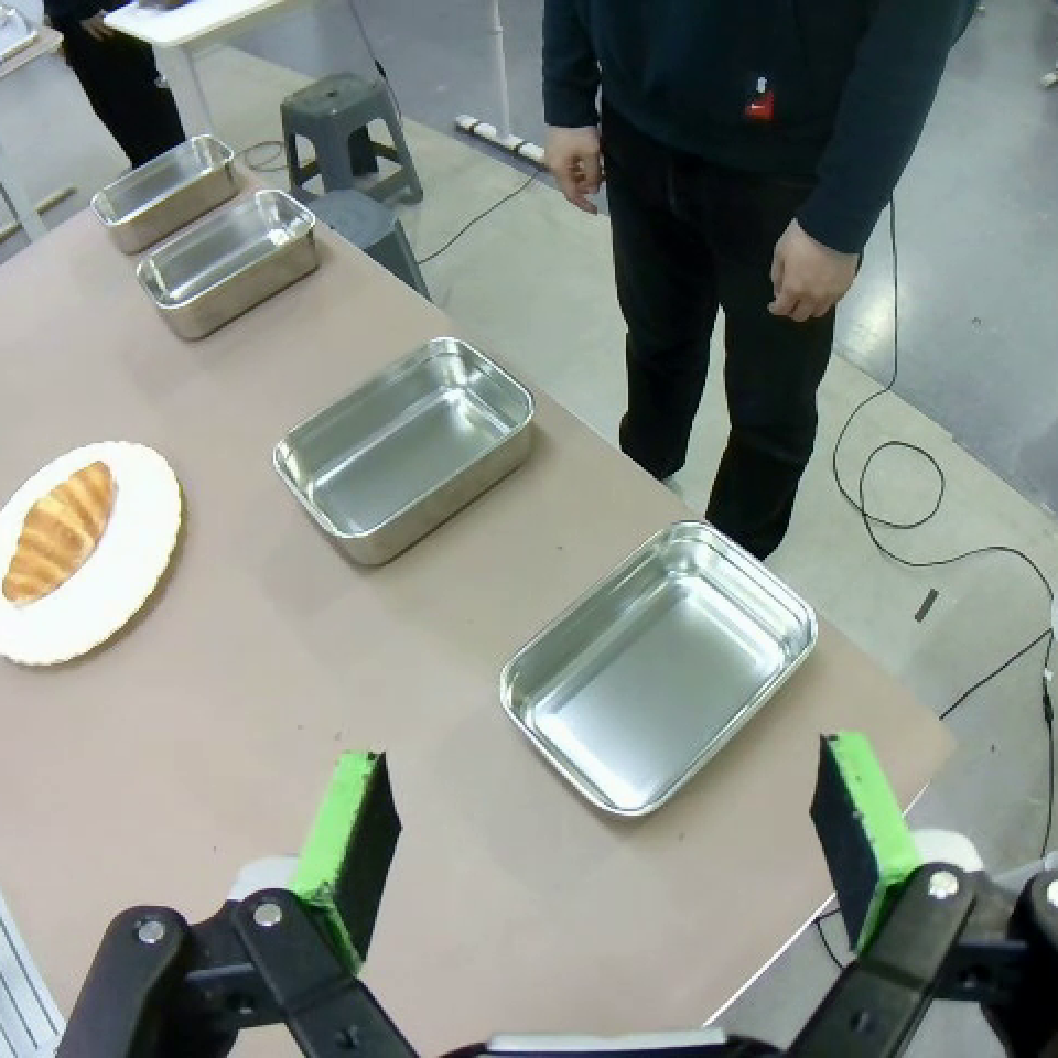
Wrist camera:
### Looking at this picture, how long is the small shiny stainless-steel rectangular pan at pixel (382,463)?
~19.1 centimeters

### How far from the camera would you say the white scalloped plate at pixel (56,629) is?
~55.6 centimeters

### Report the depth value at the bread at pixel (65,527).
~57.8 centimeters

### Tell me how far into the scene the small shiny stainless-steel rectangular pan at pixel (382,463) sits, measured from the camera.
~63.6 centimeters

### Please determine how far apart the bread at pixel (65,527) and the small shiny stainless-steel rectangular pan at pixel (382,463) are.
~28.1 centimeters

